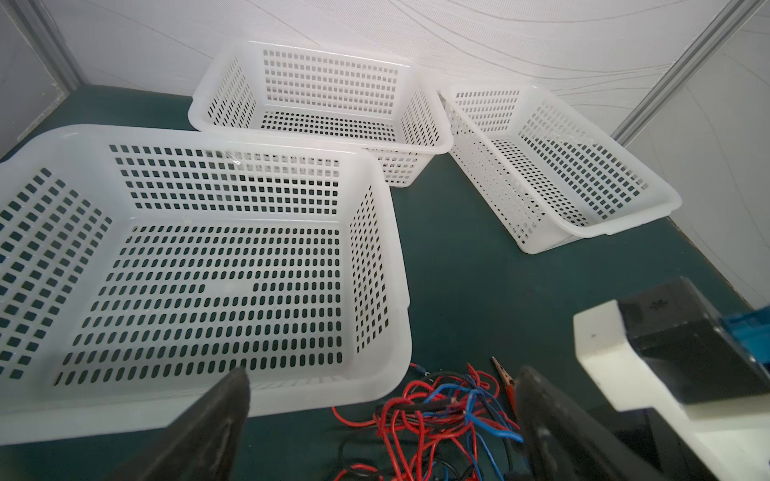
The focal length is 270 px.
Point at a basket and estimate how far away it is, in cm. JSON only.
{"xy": [298, 94], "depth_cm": 52.8}
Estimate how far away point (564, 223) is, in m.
0.324
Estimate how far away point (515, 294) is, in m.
0.379
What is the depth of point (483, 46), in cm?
51.6
